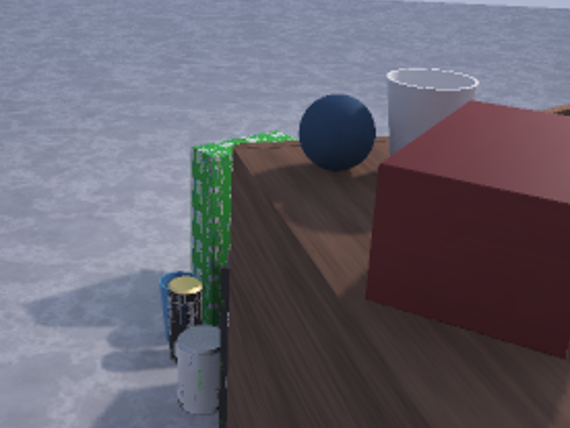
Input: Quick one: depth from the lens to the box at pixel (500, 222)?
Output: 40.9 centimetres
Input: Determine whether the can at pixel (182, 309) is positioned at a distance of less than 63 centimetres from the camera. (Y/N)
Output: N
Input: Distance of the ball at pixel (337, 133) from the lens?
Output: 63.5 centimetres
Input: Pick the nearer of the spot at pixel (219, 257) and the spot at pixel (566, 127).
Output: the spot at pixel (566, 127)
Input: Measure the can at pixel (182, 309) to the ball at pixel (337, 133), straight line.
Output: 60.3 centimetres
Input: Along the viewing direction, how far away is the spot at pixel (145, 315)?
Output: 134.1 centimetres
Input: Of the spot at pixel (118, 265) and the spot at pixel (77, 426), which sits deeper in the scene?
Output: the spot at pixel (118, 265)
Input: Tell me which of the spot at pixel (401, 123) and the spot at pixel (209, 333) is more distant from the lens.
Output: the spot at pixel (209, 333)
